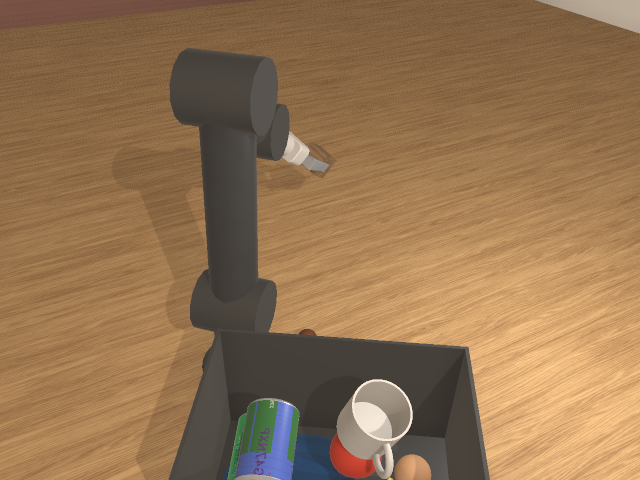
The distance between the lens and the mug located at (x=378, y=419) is 2.8 feet.
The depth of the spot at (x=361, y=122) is 6.6 feet.
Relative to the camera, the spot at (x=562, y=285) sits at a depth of 4.3 feet.
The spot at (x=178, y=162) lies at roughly 5.8 feet from the camera.
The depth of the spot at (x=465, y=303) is 4.2 feet.
